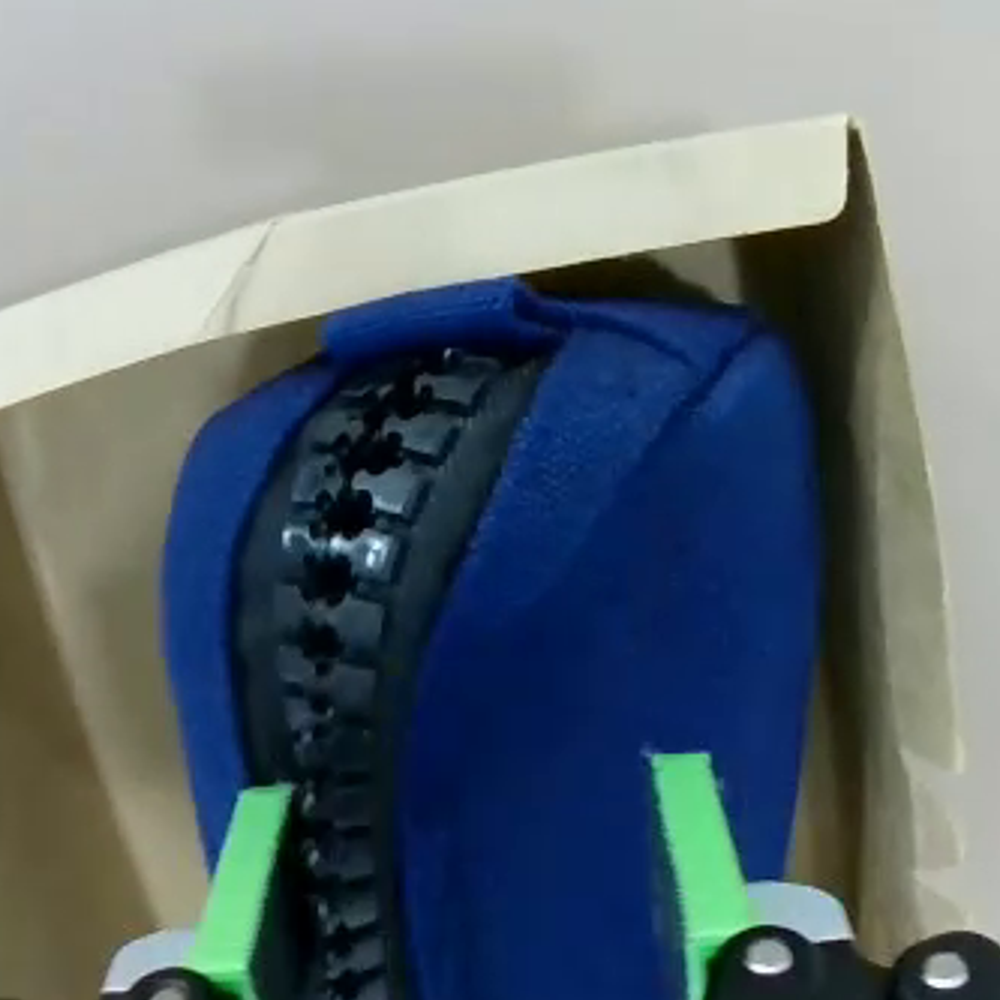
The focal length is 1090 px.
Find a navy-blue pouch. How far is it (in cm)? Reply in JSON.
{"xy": [496, 557], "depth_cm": 13.5}
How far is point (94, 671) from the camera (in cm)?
25.5
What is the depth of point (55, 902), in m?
0.227
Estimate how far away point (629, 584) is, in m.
0.142
